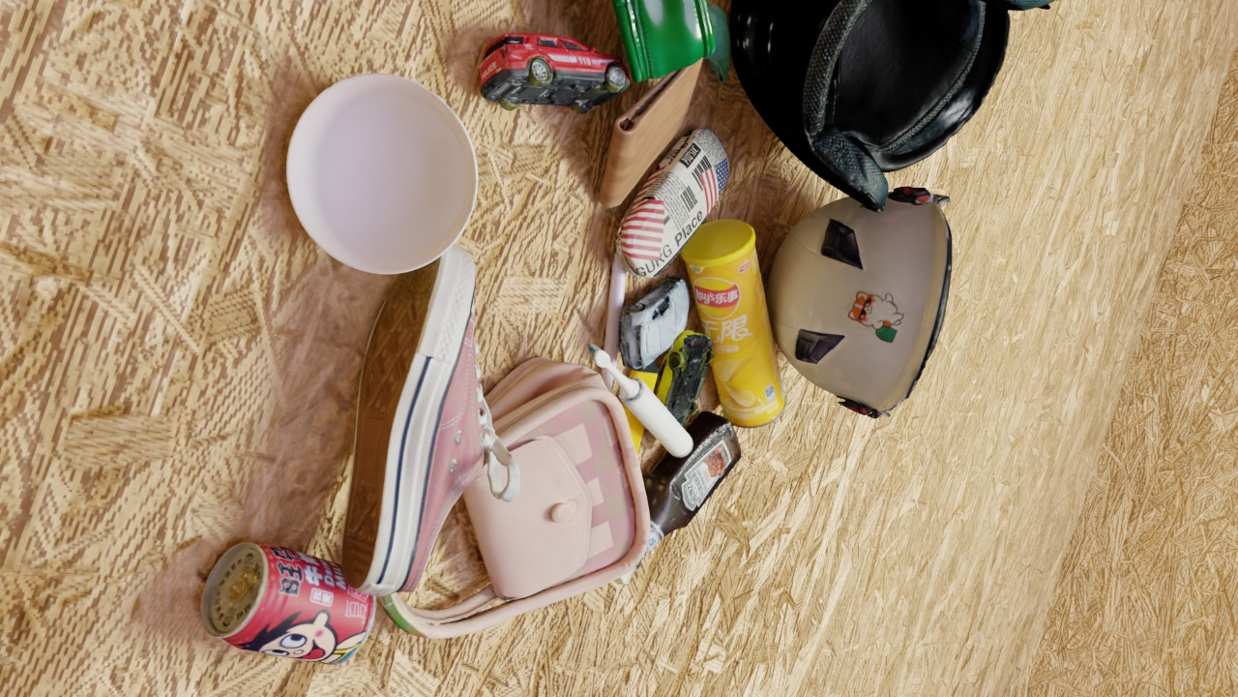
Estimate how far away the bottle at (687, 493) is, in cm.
89.5
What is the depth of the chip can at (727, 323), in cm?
88.3
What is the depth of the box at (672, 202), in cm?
79.1
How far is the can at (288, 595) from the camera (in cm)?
58.7
